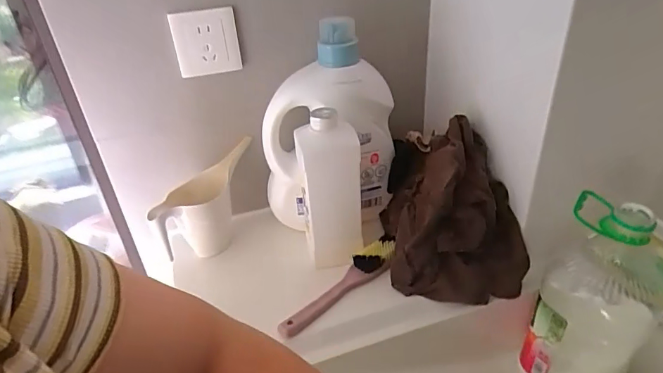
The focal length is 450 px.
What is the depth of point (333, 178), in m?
0.591
